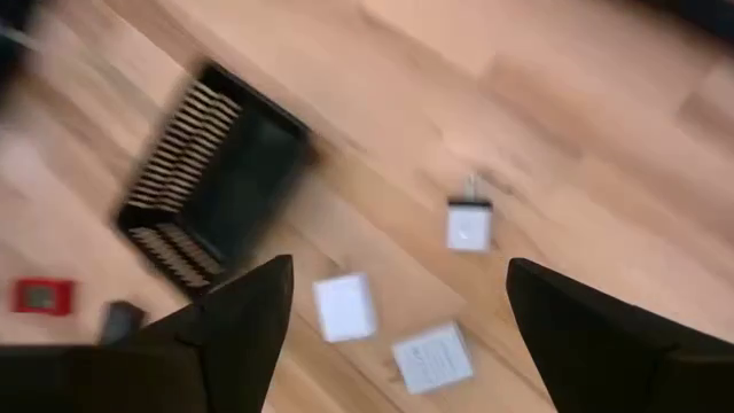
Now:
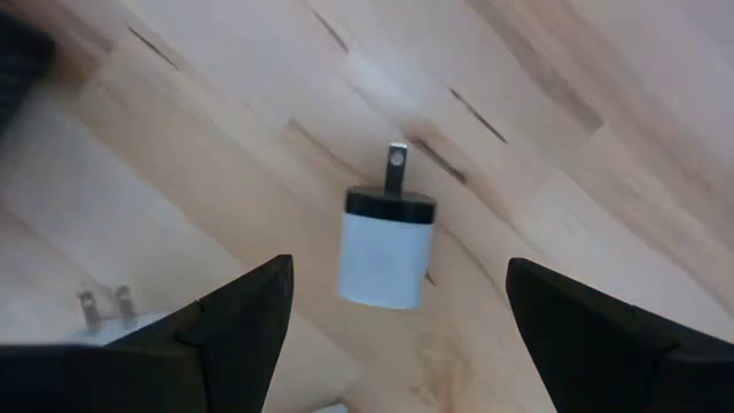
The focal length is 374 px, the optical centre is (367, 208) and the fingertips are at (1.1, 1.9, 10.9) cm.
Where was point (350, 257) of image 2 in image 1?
[450, 228]
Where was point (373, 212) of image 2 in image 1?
[459, 205]
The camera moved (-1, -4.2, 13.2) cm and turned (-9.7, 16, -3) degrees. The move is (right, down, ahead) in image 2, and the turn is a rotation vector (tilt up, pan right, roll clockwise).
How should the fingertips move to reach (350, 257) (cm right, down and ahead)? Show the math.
Same point in image 1: (450, 228)
Lens distortion: small
Corrected for the turn = (450, 228) rotated by (9.7, -16, 3) degrees = (345, 166)
Disparity in y = 166 − 257 = -91 px
Pixels from centre = 166 − 208 = -42 px
Depth = (focal length × move down − pixels from centre × move ahead) ÷ disparity = (374 × (-4.2) − (-42) × 13.2) ÷ (-91) = (-1570.8 − (-554.4)) ÷ (-91) = -1016.4 ÷ (-91) = 11.2 cm
Right of the camera = (x − centre x) × depth ÷ focal length = (350 − 367) × 11.2 ÷ 374 = -0.5 cm
Down from the camera = (y − centre y) × depth ÷ focal length = (257 − 208) × 11.2 ÷ 374 = 1.5 cm
From the fingertips = (right, down, depth) − fingertips = (-0.5, 1.5, 11.2) − (1.1, 1.9, 10.9) = (-1.6, -0.4, 0.3) cm
Is that point where the fingertips would close? yes
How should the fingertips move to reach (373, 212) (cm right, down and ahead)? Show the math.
Same point in image 1: (459, 205)
Lens distortion: small
Corrected for the turn = (459, 205) rotated by (9.7, -16, 3) degrees = (355, 144)
Disparity in y = 144 − 212 = -68 px
Pixels from centre = 144 − 208 = -64 px
Depth = (focal length × move down − pixels from centre × move ahead) ÷ disparity = (374 × (-4.2) − (-64) × 13.2) ÷ (-68) = (-1570.8 − (-844.8)) ÷ (-68) = -726 ÷ (-68) = 10.7 cm
Right of the camera = (x − centre x) × depth ÷ focal length = (373 − 367) × 10.7 ÷ 374 = 0.2 cm
Down from the camera = (y − centre y) × depth ÷ focal length = (212 − 208) × 10.7 ÷ 374 = 0.1 cm
From the fingertips = (right, down, depth) − fingertips = (0.2, 0.1, 10.7) − (1.1, 1.9, 10.9) = (-0.9, -1.8, -0.2) cm
Is that point where the fingertips would close? maybe
